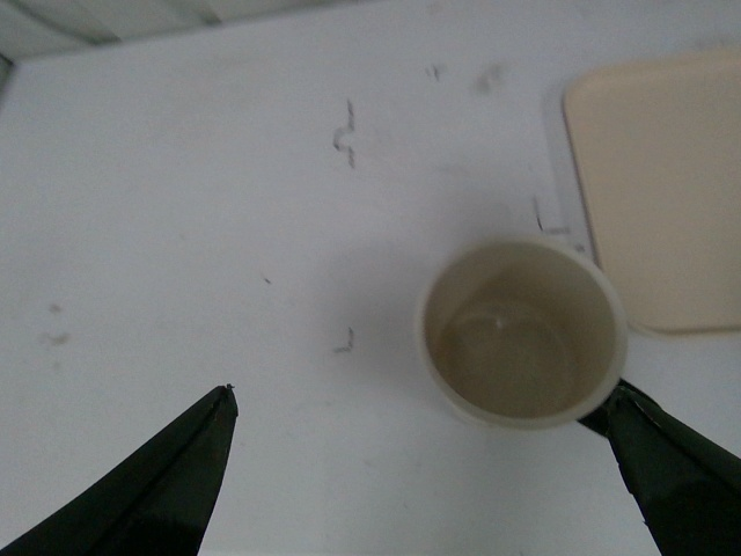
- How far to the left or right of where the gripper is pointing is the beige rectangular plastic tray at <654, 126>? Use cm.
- 20.3 centimetres to the right.
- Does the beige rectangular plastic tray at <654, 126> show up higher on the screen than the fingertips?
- Yes.
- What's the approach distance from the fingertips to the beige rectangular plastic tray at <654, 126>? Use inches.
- 10.9 inches.
